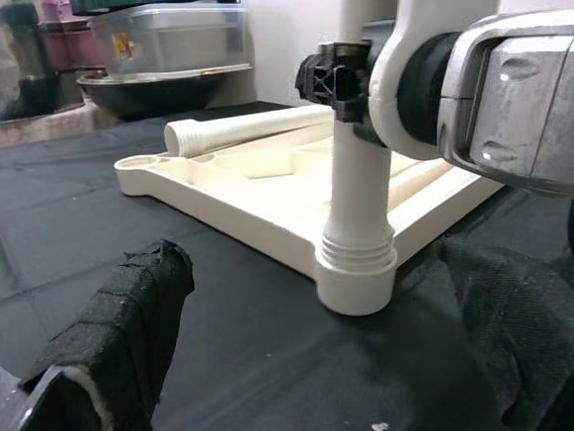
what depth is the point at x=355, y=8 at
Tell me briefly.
The point at x=355, y=8 has a depth from the camera of 6.9 in.

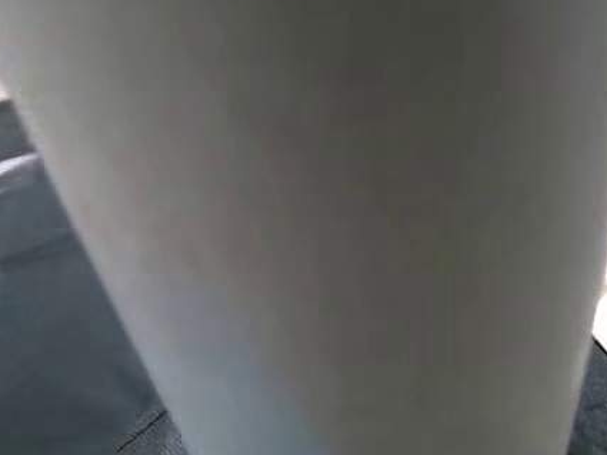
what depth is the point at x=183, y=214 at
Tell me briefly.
The point at x=183, y=214 has a depth from the camera of 1.7 in.

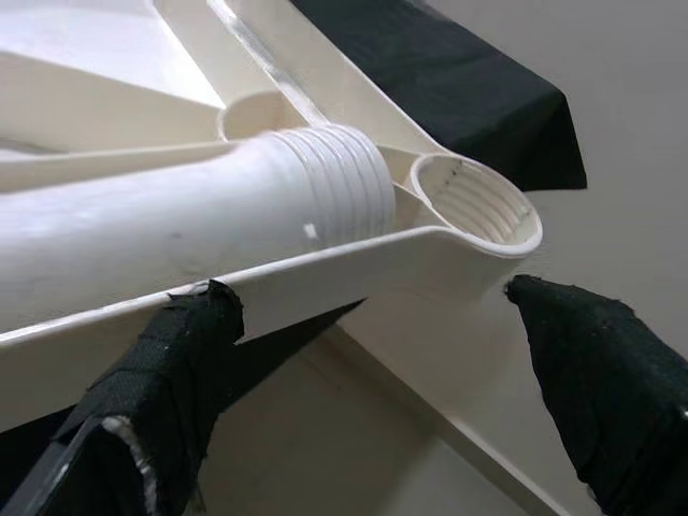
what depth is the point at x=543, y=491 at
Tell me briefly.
The point at x=543, y=491 has a depth from the camera of 34.1 in.

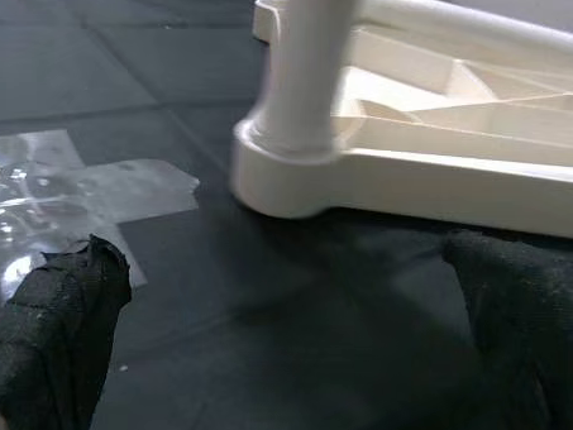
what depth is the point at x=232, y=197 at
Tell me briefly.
The point at x=232, y=197 has a depth from the camera of 11.3 in.

